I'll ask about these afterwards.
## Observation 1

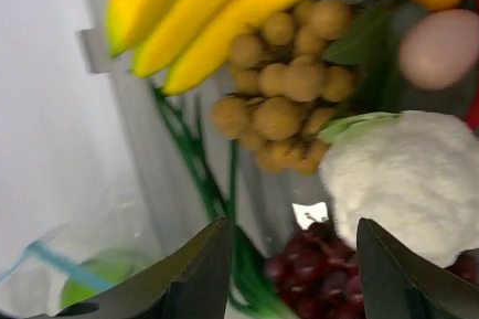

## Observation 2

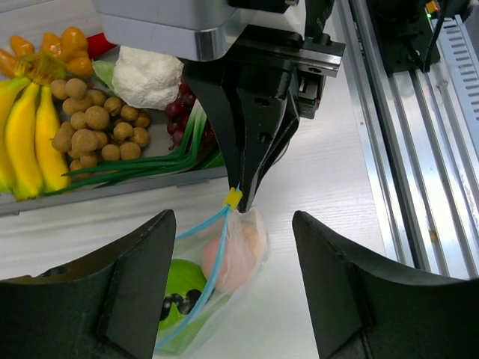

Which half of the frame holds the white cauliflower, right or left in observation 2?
left
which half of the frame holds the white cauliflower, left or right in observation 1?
right
